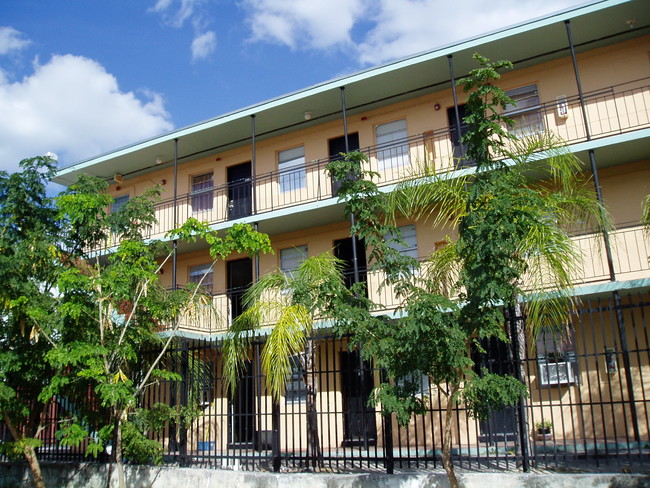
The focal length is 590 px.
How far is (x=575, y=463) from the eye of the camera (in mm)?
9031

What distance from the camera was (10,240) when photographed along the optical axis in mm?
10742

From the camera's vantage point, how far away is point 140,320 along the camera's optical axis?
35.8 ft

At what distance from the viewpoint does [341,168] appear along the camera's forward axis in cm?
725

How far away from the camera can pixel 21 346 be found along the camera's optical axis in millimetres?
10875

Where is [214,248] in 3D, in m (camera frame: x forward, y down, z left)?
(10.21, 0.08, 1.91)

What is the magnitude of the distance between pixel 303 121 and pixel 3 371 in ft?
32.4

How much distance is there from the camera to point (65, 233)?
1135 cm

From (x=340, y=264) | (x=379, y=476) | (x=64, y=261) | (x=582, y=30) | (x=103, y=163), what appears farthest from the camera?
(x=103, y=163)

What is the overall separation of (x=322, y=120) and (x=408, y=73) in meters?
3.27

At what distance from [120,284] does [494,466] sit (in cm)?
674

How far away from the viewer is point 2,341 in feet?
36.0

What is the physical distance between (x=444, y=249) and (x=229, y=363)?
14.0ft

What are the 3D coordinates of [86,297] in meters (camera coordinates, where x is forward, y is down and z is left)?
(9.83, 0.89, 3.96)

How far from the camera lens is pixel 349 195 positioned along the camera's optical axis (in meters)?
7.53

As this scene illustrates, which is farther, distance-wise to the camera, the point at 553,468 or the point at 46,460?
the point at 46,460

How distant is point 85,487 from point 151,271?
478 centimetres

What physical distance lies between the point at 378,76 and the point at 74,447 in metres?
10.6

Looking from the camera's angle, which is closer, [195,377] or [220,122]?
[195,377]

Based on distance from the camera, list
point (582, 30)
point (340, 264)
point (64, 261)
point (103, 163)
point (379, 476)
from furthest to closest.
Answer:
point (103, 163), point (340, 264), point (582, 30), point (64, 261), point (379, 476)

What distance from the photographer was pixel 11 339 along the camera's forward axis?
35.8 feet

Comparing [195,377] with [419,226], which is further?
[419,226]

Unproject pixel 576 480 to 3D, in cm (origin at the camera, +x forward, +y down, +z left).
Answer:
(800, 320, -340)
